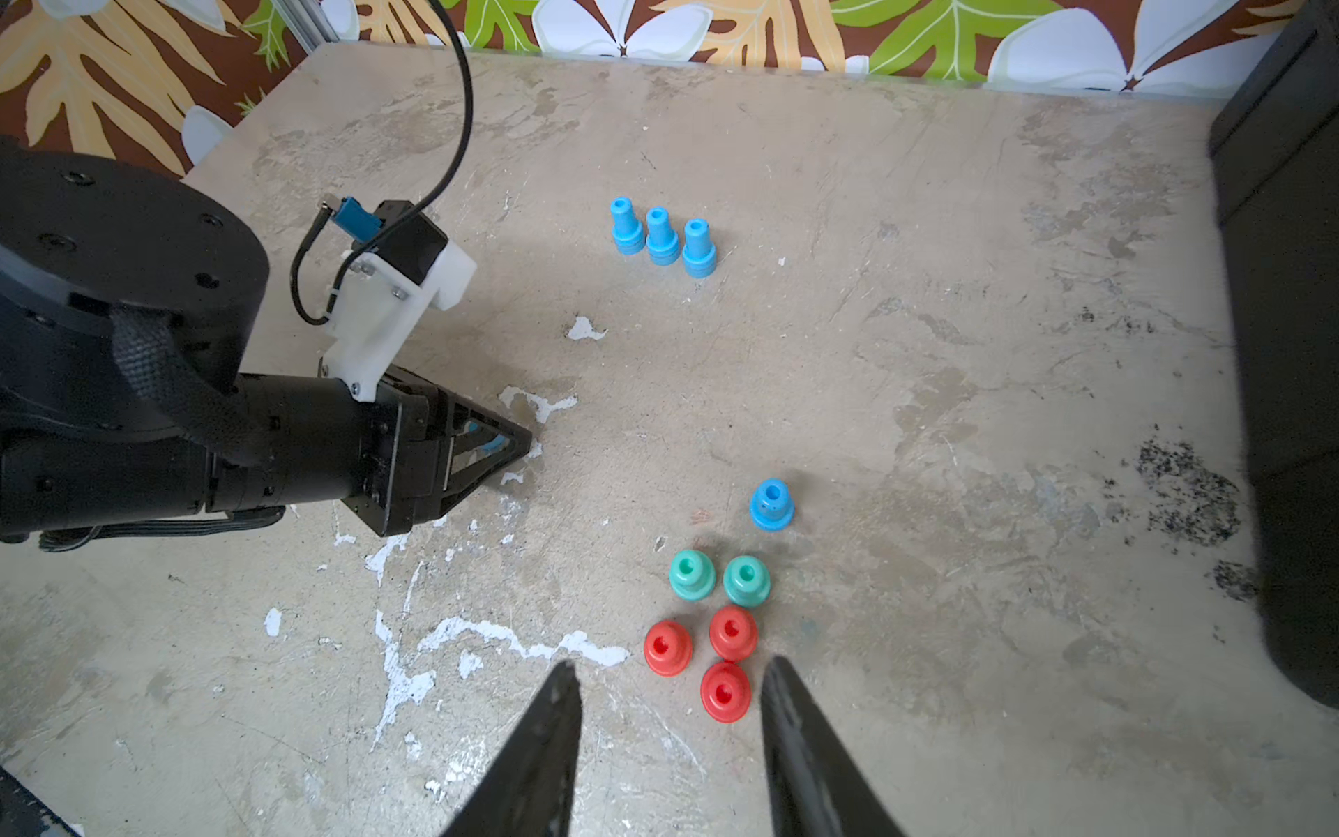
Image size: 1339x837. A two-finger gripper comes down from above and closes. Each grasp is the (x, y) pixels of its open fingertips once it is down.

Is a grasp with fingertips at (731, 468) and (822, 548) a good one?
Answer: Yes

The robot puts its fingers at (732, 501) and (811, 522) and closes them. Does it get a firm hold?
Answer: Yes

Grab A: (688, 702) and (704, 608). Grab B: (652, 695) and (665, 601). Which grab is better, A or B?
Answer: B

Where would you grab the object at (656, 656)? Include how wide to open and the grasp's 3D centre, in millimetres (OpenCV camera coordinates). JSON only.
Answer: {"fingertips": [[669, 689], [676, 611]], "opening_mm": 36, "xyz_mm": [4, 118, 257]}

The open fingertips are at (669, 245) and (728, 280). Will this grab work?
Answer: No

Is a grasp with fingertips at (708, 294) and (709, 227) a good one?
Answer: Yes

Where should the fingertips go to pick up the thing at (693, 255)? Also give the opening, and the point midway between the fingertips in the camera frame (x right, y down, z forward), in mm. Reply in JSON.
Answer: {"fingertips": [[678, 292], [720, 231]], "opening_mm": 64, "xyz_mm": [26, -114, 371]}

